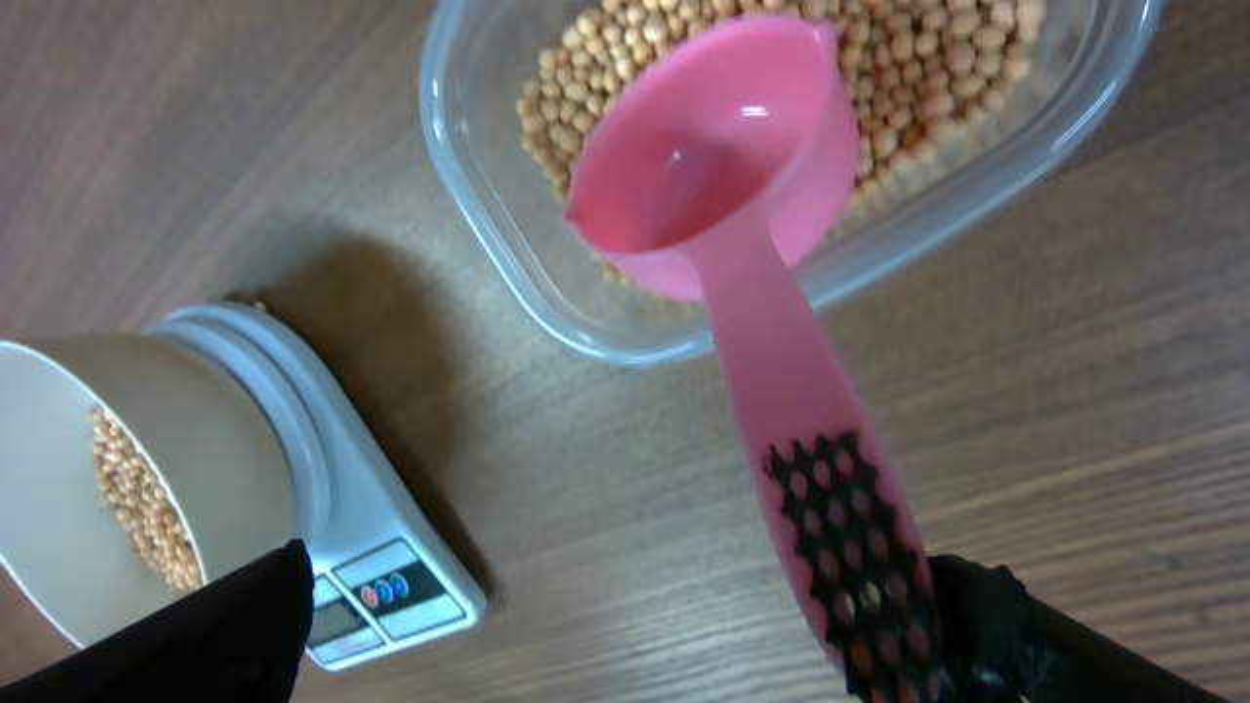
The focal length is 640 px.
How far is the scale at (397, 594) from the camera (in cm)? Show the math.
Real size ≈ 20.4 cm
Edges: (240, 306), (406, 646)
Size in pixels = √((406 - 240)² + (646 - 306)²) = 378 px
Depth = focal length × real size / size in pixels = 640 × 20.4 / 378 = 34.5 cm
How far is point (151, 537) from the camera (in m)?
0.329
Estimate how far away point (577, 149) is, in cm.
20.0
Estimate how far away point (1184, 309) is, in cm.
18.2
